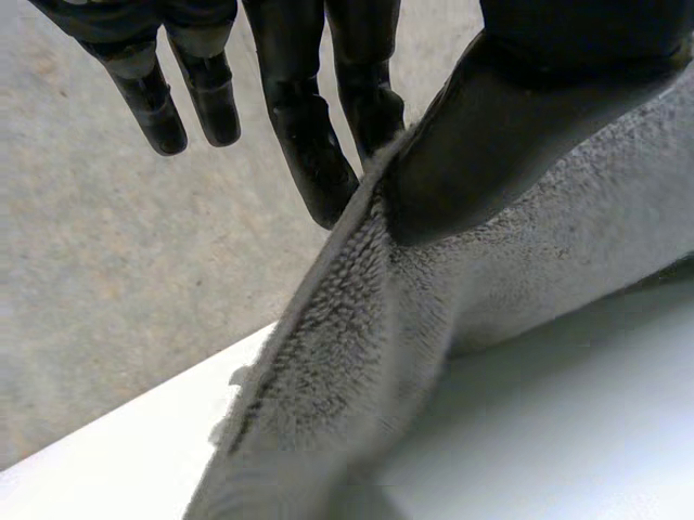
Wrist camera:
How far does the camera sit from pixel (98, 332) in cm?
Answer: 53.8 cm or so.
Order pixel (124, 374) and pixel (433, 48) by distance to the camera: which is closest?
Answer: Pixel (124, 374).
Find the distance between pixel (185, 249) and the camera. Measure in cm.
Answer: Estimated at 57.2 cm.
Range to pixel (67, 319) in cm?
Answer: I'd say 52.3 cm.
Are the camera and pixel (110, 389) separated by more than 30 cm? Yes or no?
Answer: Yes
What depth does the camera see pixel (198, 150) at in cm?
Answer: Somewhere near 56.6 cm.
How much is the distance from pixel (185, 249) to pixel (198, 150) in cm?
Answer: roughly 13.5 cm
